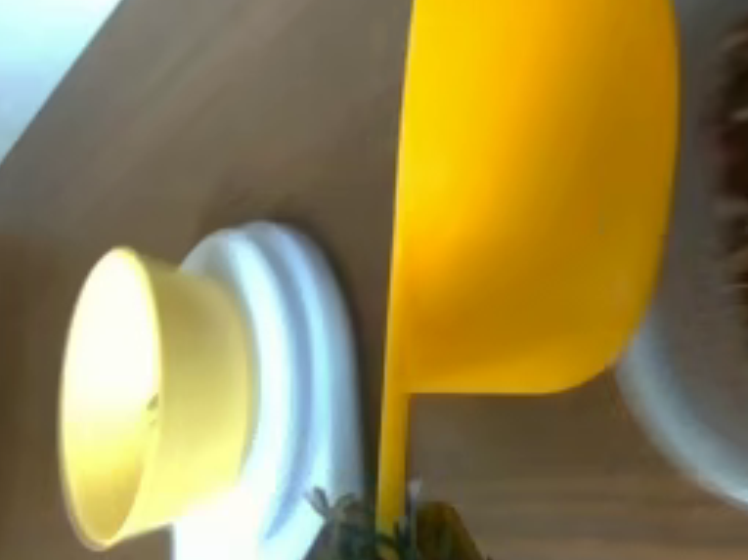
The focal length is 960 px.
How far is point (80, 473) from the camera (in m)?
0.422
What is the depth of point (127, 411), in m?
0.443
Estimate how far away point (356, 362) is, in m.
0.391
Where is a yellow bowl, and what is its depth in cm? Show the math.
Location: (159, 362)
Edges: (156, 262), (156, 526)
Size in pixels = 526 − 262 = 264 px
True size ≈ 10.1 cm
Depth = focal length × true size / size in pixels = 960 × 10.1 / 264 = 36.7 cm
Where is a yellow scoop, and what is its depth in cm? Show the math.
Location: (538, 145)
Edges: (398, 207), (664, 225)
Size in pixels = √((664 − 398)² + (225 − 207)²) = 267 px
True size ≈ 2.8 cm
Depth = focal length × true size / size in pixels = 960 × 2.8 / 267 = 10.1 cm
